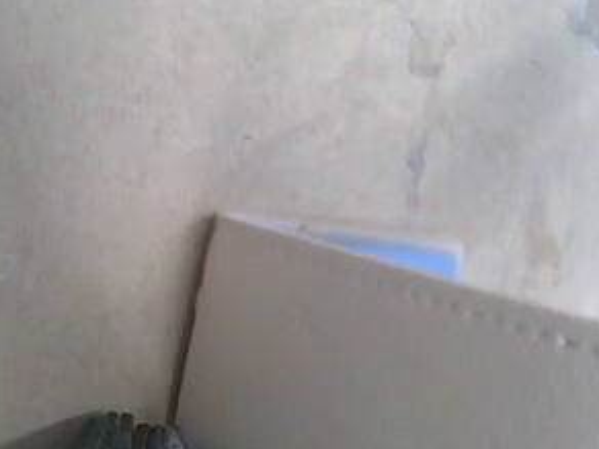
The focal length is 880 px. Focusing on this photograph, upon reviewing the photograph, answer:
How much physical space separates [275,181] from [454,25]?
60mm

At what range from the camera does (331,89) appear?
17.2 cm

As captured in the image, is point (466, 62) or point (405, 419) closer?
point (405, 419)

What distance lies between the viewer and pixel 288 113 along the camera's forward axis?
0.17 metres

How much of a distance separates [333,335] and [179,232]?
34 millimetres

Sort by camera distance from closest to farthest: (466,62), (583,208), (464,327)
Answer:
(464,327) < (466,62) < (583,208)

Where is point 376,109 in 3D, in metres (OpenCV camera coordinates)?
(0.015, -0.023, 0.184)

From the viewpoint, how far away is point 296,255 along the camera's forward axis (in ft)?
0.46

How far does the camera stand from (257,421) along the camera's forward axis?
0.14 m

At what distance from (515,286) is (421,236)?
0.05m

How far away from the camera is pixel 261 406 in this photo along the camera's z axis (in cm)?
14.1

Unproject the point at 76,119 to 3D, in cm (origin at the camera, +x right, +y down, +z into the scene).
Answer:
(-3.3, -1.6, 13.0)

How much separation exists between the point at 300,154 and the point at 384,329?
0.05 m

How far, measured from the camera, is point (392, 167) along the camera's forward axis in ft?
0.63

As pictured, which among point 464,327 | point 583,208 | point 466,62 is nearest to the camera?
point 464,327

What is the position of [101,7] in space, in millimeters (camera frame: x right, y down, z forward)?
(-29, -32, 129)

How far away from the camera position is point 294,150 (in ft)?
0.55

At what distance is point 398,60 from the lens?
18.6cm

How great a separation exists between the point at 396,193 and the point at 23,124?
9.4 centimetres

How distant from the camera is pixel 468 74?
8.10 inches

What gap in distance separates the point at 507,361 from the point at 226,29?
72 mm
